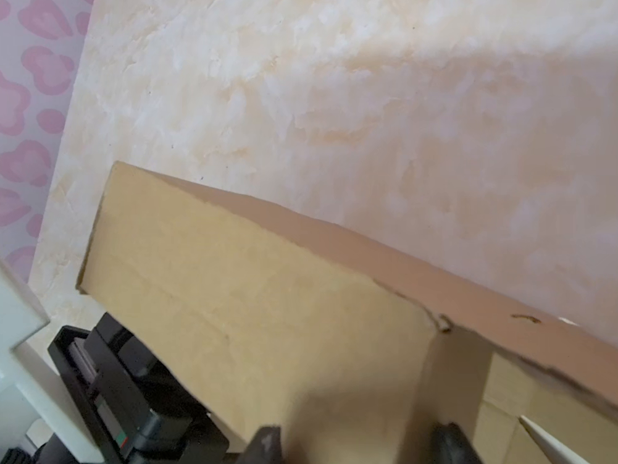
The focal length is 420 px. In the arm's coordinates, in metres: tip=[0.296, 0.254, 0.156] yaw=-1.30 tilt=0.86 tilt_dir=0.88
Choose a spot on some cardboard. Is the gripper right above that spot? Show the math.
Cardboard: at (303, 324)
Going straight down, the gripper lands at: (351, 448)
Gap right in the picture ≈ -0.010 m
Gap up in the picture ≈ 0.025 m
Picture right, in the arm's axes = (cos(yaw), sin(yaw)) = (cos(-1.30), sin(-1.30)) = (0.267, -0.964)
Picture up, in the arm's axes = (-sin(yaw), cos(yaw)) = (0.964, 0.267)
Move = gap right × picture right + gap up × picture up = -0.010 × (0.267, -0.964) + 0.025 × (0.964, 0.267) = (0.021, 0.016) m
New position = tip + move = (0.296, 0.254) + (0.021, 0.016) = (0.317, 0.270) m
Length of the move = √(0.021² + 0.016²) = 0.026 m
Lined up (within 0.02 m)? 0.026 ≥ 0.02, so no
